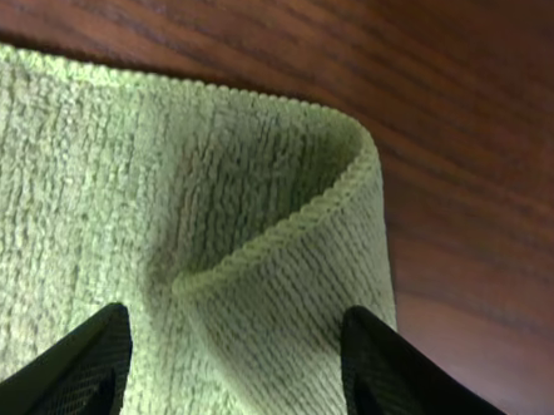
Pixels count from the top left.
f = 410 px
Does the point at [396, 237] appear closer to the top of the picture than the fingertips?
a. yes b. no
a. yes
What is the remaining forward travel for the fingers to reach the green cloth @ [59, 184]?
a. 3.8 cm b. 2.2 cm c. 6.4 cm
b. 2.2 cm
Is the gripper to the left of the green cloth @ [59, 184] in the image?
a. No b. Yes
a. No
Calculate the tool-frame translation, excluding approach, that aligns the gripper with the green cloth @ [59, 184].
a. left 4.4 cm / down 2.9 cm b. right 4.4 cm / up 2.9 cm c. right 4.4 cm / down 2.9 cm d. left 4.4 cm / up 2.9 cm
d. left 4.4 cm / up 2.9 cm
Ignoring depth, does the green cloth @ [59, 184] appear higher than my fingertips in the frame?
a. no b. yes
b. yes
